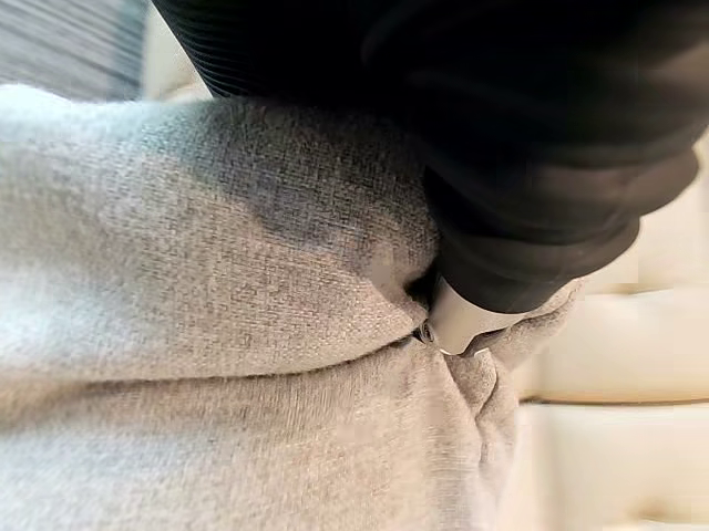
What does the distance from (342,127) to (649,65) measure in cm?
4.3

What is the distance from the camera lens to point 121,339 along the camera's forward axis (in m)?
0.07

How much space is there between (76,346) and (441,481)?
97mm

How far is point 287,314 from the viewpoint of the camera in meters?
0.06

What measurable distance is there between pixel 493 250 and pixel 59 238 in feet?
0.31

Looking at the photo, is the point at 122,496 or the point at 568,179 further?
the point at 122,496

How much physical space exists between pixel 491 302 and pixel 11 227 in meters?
0.11

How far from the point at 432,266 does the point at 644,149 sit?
3.6cm

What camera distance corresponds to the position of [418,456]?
0.09m

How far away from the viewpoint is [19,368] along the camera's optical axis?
3.05 inches

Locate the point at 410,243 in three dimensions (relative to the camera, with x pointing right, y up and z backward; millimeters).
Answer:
(9, 8, -64)

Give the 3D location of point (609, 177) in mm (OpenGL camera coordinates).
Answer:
(37, 16, -51)

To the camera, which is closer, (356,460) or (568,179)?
(568,179)

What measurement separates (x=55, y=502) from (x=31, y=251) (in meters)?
0.06

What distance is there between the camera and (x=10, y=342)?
0.08 meters

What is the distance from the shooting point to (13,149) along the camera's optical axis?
8.2 centimetres

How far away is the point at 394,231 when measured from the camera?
6.3 centimetres

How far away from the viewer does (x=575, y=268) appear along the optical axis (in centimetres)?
6.5

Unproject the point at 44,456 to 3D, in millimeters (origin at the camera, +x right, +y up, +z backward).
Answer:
(-73, -39, -78)

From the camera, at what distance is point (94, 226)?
0.07m
